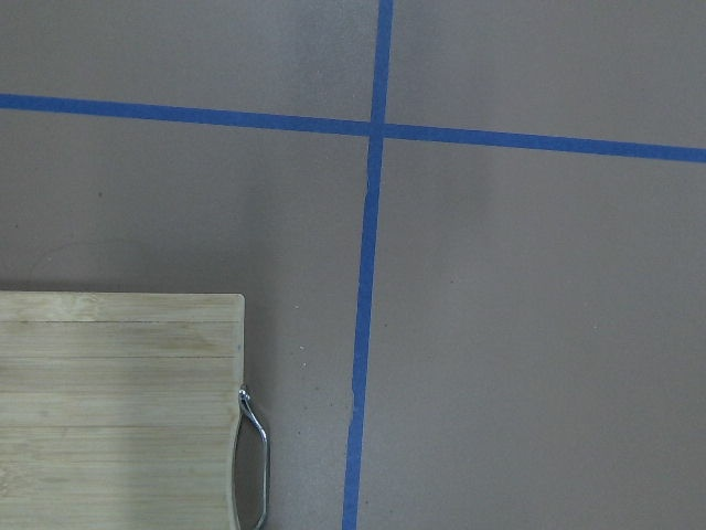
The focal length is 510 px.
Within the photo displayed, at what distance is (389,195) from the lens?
368 millimetres

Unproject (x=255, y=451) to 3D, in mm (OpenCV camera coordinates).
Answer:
(-69, 132, 358)

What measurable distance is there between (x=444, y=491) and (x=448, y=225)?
19.2 centimetres

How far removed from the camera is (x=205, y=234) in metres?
0.360

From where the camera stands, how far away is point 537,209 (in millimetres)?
375

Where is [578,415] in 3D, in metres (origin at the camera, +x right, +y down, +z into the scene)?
(0.165, 0.112, 0.373)

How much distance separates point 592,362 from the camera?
37.5cm

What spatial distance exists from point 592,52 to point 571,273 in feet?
0.545

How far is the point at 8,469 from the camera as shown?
1.088 ft

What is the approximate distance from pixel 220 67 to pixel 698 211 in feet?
1.213

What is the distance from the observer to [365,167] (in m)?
0.368

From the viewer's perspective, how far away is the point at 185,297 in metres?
0.341

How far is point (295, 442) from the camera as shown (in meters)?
0.360

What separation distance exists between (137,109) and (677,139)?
398 millimetres

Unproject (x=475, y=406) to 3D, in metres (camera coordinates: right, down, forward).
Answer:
(0.089, 0.104, 0.369)

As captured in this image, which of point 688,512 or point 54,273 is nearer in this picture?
point 54,273

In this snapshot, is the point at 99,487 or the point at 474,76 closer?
the point at 99,487

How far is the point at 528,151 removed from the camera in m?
0.375

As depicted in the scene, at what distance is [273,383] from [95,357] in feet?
0.389

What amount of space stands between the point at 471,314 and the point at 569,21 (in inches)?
9.08

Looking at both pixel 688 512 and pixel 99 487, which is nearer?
pixel 99 487
